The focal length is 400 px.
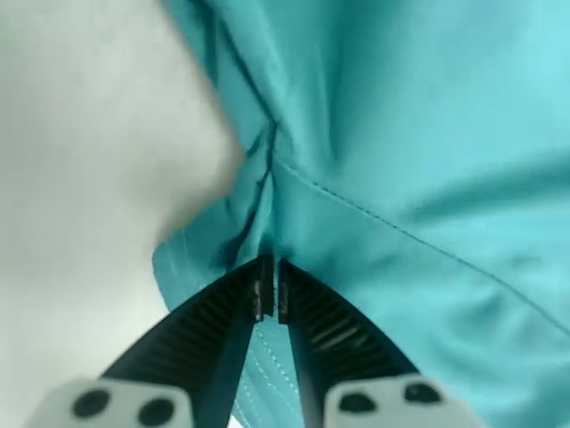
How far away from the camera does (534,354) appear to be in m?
0.140

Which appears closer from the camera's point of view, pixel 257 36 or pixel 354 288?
pixel 257 36

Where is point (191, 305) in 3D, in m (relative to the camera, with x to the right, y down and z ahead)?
(-0.026, 0.023, 0.103)

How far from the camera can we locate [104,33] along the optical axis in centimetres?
10.0

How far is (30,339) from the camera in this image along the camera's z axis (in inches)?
5.20

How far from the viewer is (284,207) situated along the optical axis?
11.8 centimetres

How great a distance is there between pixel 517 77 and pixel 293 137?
0.204 ft

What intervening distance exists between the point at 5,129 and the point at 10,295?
5.3 centimetres

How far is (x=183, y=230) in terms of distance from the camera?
0.119 meters

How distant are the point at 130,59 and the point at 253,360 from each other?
0.100 metres

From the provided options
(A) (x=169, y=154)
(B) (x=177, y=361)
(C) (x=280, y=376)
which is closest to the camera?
(B) (x=177, y=361)

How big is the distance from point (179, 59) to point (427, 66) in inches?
2.52

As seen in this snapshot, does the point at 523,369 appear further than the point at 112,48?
Yes

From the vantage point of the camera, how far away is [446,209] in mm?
122

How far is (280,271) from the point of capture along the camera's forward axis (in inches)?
4.75

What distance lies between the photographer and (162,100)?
10.6 cm

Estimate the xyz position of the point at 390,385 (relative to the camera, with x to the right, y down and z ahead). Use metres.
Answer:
(0.018, 0.032, 0.076)

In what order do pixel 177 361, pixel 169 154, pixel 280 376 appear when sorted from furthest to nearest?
pixel 280 376 > pixel 169 154 > pixel 177 361

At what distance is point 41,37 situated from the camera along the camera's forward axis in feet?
0.326

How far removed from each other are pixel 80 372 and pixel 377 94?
0.131m

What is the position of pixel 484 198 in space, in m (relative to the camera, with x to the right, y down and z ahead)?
(0.057, -0.005, 0.121)

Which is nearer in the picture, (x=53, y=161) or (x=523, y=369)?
(x=53, y=161)
